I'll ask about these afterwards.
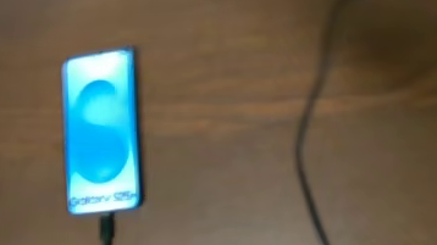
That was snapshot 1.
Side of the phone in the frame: left.
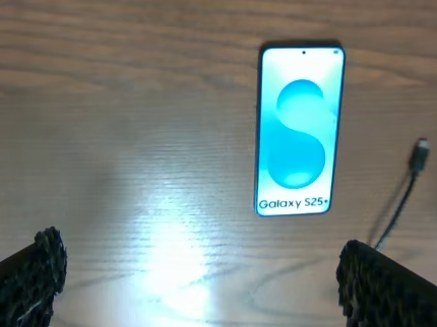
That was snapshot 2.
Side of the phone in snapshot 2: right.
